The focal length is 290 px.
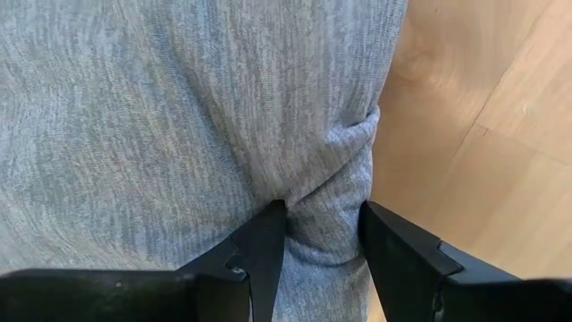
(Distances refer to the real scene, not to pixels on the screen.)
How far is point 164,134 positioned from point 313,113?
50mm

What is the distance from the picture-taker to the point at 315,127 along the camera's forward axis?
0.089 metres

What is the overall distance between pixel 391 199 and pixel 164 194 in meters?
0.081

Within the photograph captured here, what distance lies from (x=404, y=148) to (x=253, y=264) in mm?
66

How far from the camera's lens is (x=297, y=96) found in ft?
0.286

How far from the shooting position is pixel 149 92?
0.095 m

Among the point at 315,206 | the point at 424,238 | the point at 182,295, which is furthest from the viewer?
the point at 315,206

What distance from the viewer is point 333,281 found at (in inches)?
3.93

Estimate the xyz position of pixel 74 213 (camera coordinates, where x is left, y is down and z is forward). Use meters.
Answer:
(0.080, 0.019, 0.108)

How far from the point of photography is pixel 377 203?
110 millimetres

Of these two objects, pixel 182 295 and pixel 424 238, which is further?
pixel 424 238

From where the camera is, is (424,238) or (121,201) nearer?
(424,238)

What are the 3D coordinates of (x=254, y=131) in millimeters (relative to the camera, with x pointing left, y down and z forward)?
(11, -11, 93)

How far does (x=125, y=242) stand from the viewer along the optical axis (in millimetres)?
108

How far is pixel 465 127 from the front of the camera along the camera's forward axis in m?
0.095

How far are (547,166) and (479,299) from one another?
7.3 cm

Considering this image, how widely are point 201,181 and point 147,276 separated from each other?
0.066 metres

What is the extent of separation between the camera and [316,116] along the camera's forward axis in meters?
0.088

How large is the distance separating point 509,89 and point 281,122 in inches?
2.89

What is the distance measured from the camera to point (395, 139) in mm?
100

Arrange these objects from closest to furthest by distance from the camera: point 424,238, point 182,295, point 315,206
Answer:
1. point 182,295
2. point 424,238
3. point 315,206

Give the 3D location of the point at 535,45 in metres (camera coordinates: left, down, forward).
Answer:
(-0.076, -0.036, 0.087)

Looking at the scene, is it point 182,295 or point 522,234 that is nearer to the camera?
point 182,295
